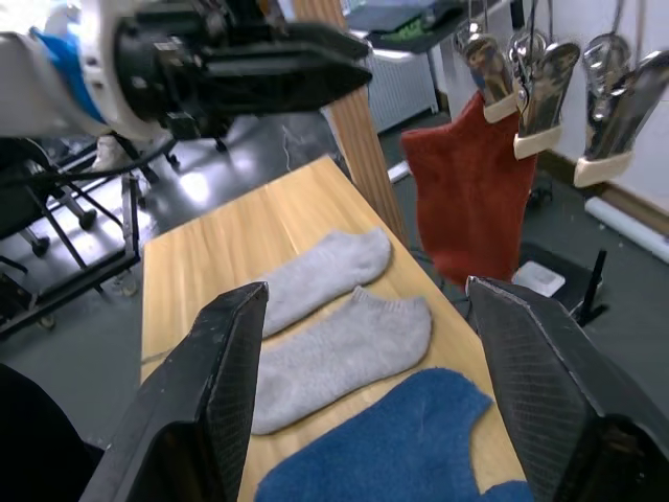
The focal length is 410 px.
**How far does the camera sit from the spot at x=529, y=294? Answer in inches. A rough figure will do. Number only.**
3

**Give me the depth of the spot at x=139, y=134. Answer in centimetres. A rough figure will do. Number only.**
20

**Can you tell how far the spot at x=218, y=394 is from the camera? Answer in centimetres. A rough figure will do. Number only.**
6

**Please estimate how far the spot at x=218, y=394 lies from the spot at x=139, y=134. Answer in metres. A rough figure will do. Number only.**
0.17

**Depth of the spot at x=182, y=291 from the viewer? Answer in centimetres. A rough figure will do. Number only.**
47

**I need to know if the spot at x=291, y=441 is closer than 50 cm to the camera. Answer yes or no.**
Yes

